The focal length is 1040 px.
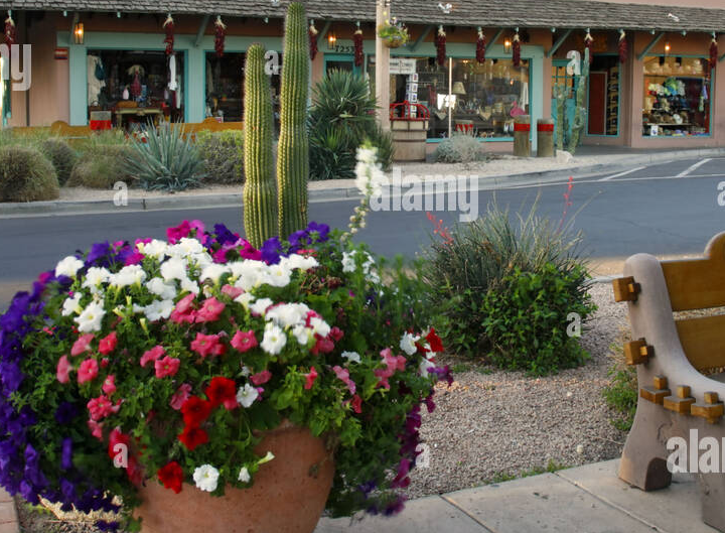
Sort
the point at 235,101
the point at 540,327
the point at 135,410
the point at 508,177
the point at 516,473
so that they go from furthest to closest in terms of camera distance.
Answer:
the point at 235,101, the point at 508,177, the point at 540,327, the point at 516,473, the point at 135,410

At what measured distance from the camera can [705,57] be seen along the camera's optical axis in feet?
94.3

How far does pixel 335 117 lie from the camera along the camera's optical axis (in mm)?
19581

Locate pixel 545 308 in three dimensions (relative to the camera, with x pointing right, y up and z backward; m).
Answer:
(1.10, -0.26, -6.24)

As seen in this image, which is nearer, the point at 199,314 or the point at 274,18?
the point at 199,314

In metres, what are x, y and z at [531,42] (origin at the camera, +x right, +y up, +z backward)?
(4.34, 5.76, -26.47)

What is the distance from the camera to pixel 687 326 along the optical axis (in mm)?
4347

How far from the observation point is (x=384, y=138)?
64.4ft

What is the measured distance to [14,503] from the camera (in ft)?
14.6

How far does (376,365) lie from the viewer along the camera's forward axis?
3205 millimetres

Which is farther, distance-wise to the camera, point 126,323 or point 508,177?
point 508,177

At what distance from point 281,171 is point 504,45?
69.4 ft

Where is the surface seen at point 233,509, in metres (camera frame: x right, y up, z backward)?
(-0.38, -0.73, -3.16)

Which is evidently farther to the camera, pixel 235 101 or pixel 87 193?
pixel 235 101

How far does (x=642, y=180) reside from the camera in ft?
62.8

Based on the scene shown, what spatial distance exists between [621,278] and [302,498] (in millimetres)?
1772

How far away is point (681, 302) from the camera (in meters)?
4.31

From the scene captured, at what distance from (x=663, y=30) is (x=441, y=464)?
24.0 metres

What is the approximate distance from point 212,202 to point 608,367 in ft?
34.8

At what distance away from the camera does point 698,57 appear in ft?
94.0

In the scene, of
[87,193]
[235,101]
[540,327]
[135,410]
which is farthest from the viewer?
[235,101]

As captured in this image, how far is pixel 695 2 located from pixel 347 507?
2852cm

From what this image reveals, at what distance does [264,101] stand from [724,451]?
9.64 ft
